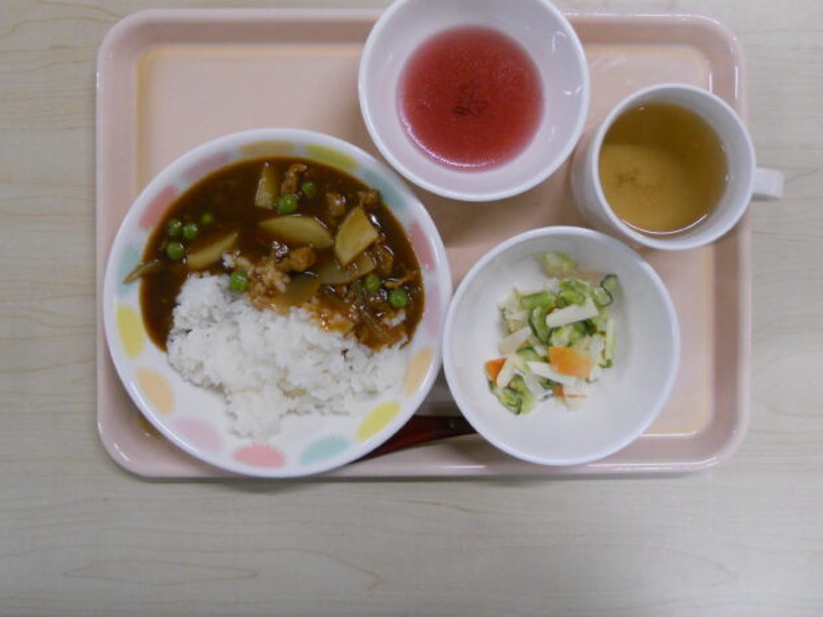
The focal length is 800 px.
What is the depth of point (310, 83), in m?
0.436
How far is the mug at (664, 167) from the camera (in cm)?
42.1
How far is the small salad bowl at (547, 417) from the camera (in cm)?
43.0
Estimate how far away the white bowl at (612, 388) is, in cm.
43.0
